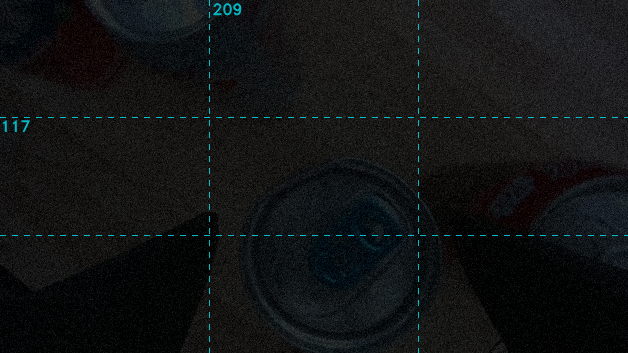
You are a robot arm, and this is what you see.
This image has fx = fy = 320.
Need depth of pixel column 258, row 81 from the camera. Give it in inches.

5.5 inches, roughly.

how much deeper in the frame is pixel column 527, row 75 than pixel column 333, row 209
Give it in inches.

9.2 inches farther.

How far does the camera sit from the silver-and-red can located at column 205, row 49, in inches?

About 4.0 inches from the camera.

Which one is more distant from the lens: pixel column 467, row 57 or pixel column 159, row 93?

Pixel column 467, row 57 is the farther one.

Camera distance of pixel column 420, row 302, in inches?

4.3 inches from the camera.

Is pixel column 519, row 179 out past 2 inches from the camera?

yes

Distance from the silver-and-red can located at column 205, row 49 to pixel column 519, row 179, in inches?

Estimated: 4.4 inches.

